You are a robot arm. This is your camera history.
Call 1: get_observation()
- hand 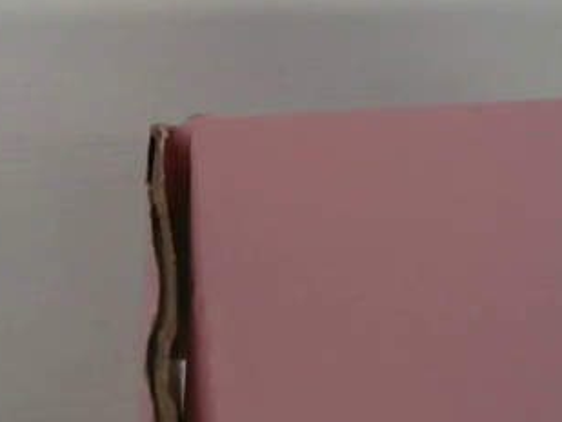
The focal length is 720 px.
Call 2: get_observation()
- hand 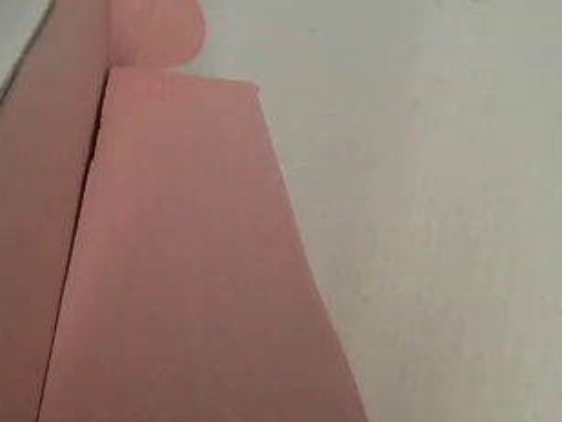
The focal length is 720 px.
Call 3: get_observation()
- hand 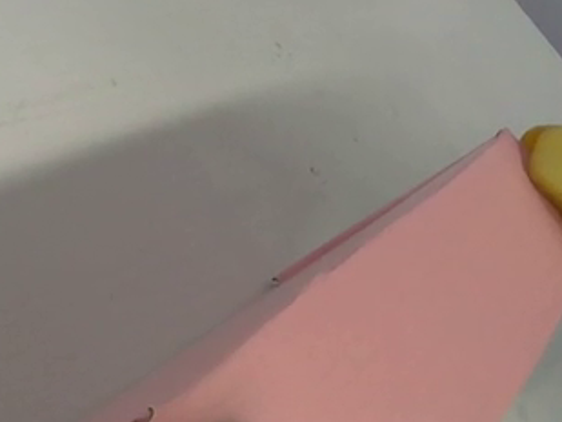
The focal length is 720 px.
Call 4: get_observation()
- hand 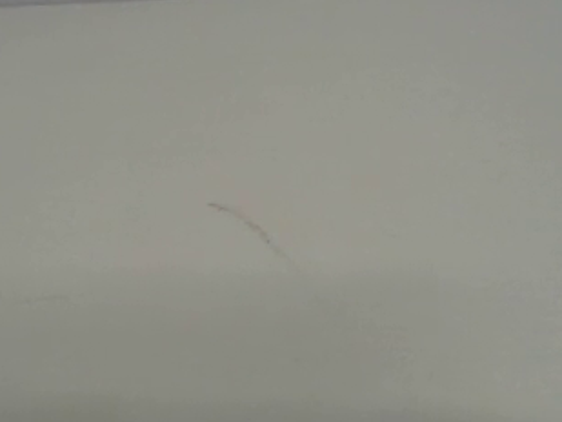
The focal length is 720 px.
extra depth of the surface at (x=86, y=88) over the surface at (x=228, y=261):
92 millimeters.
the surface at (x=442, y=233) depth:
258 millimeters.
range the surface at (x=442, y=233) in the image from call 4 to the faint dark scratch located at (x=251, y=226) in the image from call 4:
67 millimeters.
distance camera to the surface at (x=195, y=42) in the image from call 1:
248 millimeters.
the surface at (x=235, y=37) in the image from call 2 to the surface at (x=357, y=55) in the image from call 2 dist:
52 millimeters.
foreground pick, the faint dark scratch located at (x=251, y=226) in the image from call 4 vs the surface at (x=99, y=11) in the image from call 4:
The faint dark scratch located at (x=251, y=226) in the image from call 4.
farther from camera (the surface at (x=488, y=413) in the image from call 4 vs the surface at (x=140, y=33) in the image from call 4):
The surface at (x=140, y=33) in the image from call 4.
